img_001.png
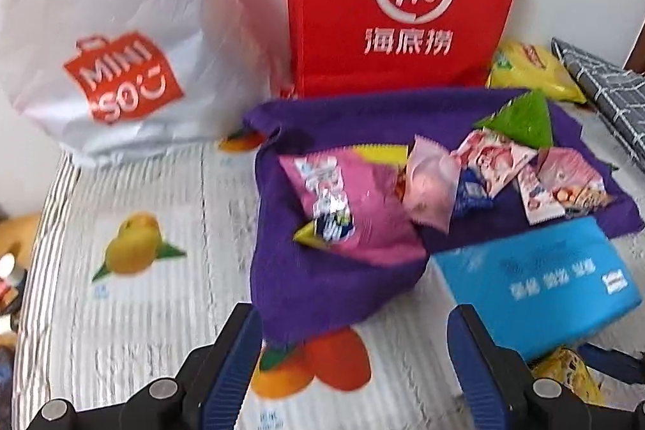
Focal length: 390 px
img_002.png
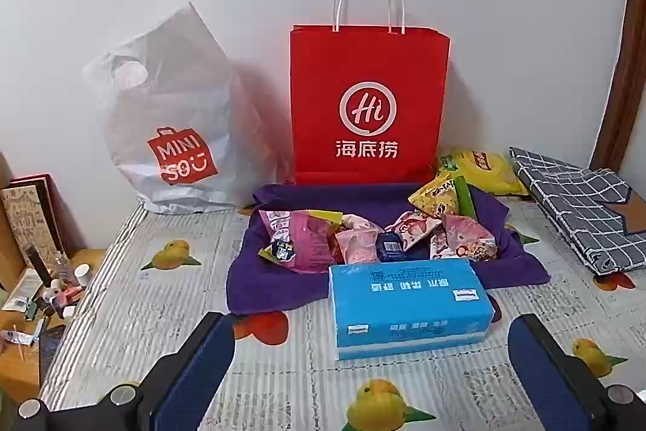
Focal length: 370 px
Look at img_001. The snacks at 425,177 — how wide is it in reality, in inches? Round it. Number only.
2
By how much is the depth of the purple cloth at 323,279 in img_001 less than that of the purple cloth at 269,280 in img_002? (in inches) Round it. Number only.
5
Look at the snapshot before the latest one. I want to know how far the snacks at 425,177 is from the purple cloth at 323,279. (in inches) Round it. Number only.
5
